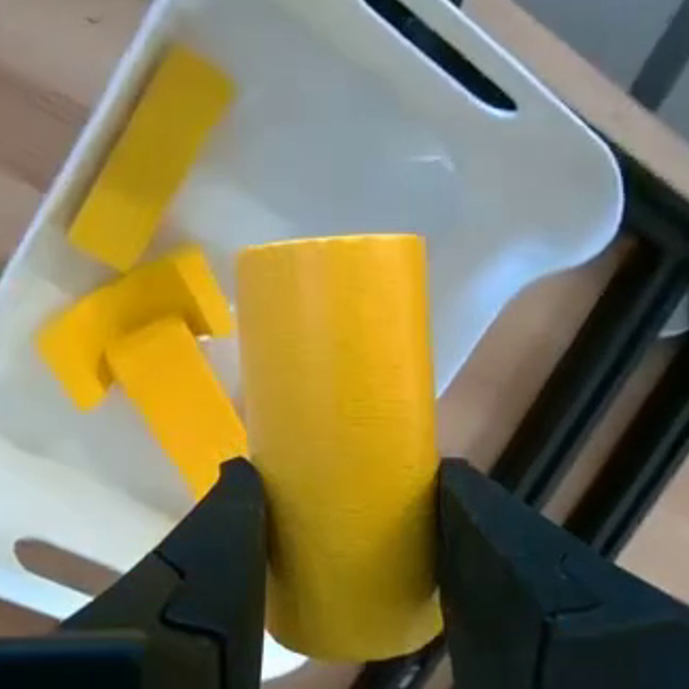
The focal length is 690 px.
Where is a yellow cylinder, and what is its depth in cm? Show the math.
Pixel: (332, 305)
Opposite edges: (327, 239), (359, 657)
Size in the image = √((359 − 327)² + (657 − 239)²) = 419 px
True size ≈ 5.6 cm
Depth = focal length × true size ÷ size in the image = 690 × 5.6 ÷ 419 = 9.2 cm
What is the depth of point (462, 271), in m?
0.27
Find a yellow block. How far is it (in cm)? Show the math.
Pixel: (190, 92)
Opposite edges: (94, 255), (206, 63)
Size in the image = √((206 − 94)² + (255 − 63)²) = 222 px
True size ≈ 7.3 cm
Depth = focal length × true size ÷ size in the image = 690 × 7.3 ÷ 222 = 22.7 cm
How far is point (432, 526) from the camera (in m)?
0.09
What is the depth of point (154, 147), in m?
0.23
